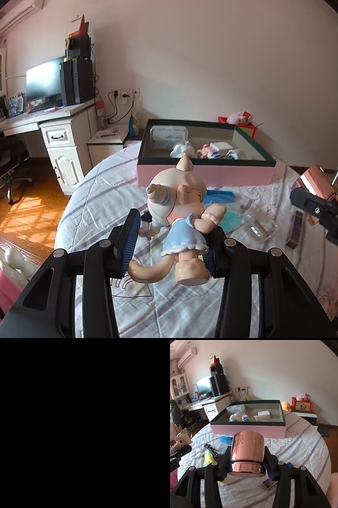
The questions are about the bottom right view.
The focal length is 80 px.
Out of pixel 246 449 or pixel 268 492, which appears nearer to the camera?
pixel 246 449

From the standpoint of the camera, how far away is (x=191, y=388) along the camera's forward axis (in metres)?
1.581

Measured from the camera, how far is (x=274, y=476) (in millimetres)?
60

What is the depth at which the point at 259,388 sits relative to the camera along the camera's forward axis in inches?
51.33

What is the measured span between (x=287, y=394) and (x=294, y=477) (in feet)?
4.623

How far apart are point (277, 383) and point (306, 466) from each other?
52.10 inches

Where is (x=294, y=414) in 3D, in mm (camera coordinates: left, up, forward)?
(-207, 50, 366)

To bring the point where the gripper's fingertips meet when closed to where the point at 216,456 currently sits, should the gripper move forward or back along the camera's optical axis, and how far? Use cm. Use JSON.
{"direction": "forward", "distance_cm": 7.1}

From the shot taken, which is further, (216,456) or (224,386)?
(224,386)

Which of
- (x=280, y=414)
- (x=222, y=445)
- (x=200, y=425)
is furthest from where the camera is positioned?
(x=200, y=425)

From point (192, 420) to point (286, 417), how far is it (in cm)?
183.3

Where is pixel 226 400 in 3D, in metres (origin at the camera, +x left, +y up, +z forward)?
(0.462, 0.402, 1.282)

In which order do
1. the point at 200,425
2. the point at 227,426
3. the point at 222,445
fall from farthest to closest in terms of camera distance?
1. the point at 200,425
2. the point at 227,426
3. the point at 222,445

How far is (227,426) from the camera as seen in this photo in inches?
10.55

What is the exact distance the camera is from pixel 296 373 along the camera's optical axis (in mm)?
989

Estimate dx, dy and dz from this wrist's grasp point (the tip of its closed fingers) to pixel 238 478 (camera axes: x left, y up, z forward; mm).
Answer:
(24, -79, 21)

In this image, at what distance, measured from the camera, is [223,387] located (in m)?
1.207

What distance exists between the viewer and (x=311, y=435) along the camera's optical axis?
22.6cm

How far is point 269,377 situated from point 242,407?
1.100 m

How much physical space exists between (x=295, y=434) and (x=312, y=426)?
0.112 metres

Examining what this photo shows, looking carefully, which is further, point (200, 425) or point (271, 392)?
point (200, 425)

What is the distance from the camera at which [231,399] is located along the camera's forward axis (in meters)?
1.388

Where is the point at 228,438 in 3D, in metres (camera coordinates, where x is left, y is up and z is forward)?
(0.086, -0.047, 0.253)

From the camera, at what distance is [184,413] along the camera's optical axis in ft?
4.080

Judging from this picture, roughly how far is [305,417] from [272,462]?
4.052 feet

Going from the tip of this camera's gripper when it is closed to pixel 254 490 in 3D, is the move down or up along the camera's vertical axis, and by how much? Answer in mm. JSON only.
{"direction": "down", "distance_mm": 91}

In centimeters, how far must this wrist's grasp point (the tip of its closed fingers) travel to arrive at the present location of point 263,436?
13.7
